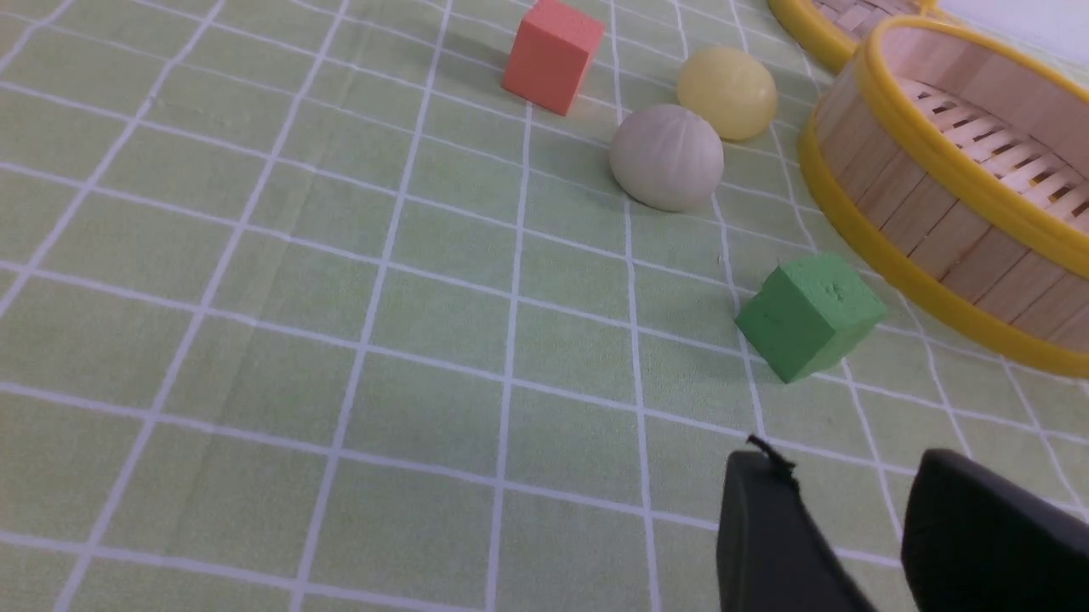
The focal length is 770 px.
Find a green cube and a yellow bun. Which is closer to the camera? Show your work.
Green cube: at (814, 311), depth ~ 27.9 cm
Yellow bun: at (724, 83), depth ~ 38.7 cm
Depths: 27.9 < 38.7
Closer to the camera: green cube
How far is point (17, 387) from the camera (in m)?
0.20
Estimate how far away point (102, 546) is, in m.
0.18
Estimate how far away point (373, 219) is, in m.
0.28
